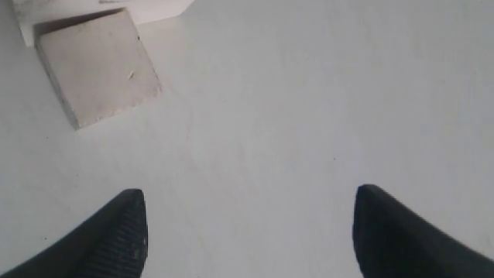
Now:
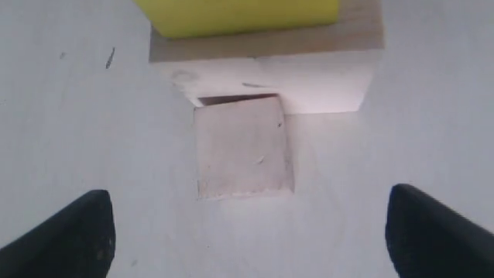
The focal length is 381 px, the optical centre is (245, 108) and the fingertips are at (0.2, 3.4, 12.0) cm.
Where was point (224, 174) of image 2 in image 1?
[98, 97]
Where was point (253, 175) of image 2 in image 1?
[128, 90]
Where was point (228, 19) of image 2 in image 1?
out of view
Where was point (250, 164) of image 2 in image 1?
[121, 81]
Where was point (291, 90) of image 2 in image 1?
[139, 3]
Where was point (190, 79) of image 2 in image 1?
[46, 2]
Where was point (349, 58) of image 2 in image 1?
out of view
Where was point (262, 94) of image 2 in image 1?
[110, 10]
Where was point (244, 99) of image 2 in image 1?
[93, 18]
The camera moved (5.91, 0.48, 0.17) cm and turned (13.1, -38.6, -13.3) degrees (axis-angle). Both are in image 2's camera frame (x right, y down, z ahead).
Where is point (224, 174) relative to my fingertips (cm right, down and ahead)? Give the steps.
Same point in image 1: (98, 97)
Lens distortion: small
Without the rotation = (98, 97) rotated by (-13.1, 38.6, 13.3) degrees = (360, 184)
Parallax in x = 360 - 224 = 136 px
Pixels from centre = 360 - 245 = 115 px
Depth = (focal length * move right - pixels from centre * move ahead) / parallax = (381 * 5.91 - 115 * 0.17) / 136 = (2251.71 - 19.55) / 136 = 2232.16 / 136 = 16.4 cm
Right of the camera = (x - centre x) * depth / focal length = (224 - 245) * 16.4 / 381 = -0.9 cm
Down from the camera = (y - centre y) * depth / focal length = (174 - 108) * 16.4 / 381 = 2.8 cm
Offset = (right, down, depth) - fingertips = (-0.9, 2.8, 16.4) - (0.2, 3.4, 12.0) = (-1.1, -0.6, 4.4) cm
Between the fingers? no
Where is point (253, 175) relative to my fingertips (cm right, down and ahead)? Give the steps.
Same point in image 1: (128, 90)
Lens distortion: small
Without the rotation = (128, 90) rotated by (-13.1, 38.6, 13.3) degrees = (391, 185)
Parallax in x = 391 - 253 = 138 px
Pixels from centre = 391 - 245 = 146 px
Depth = (focal length * move right - pixels from centre * move ahead) / parallax = (381 * 5.91 - 146 * 0.17) / 138 = (2251.71 - 24.82) / 138 = 2226.89 / 138 = 16.1 cm
Right of the camera = (x - centre x) * depth / focal length = (253 - 245) * 16.1 / 381 = 0.3 cm
Down from the camera = (y - centre y) * depth / focal length = (175 - 108) * 16.1 / 381 = 2.8 cm
Offset = (right, down, depth) - fingertips = (0.3, 2.8, 16.1) - (0.2, 3.4, 12.0) = (0.1, -0.6, 4.1) cm
Between the fingers? no
